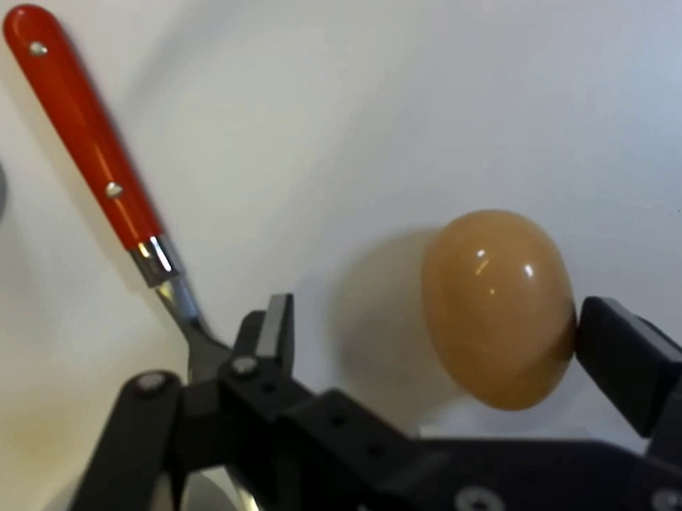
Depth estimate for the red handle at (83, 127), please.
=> 17.4 centimeters.
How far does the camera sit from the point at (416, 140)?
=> 18.2 centimeters.
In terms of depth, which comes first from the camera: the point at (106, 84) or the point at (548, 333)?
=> The point at (548, 333).
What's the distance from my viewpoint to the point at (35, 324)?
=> 19.1 centimeters.
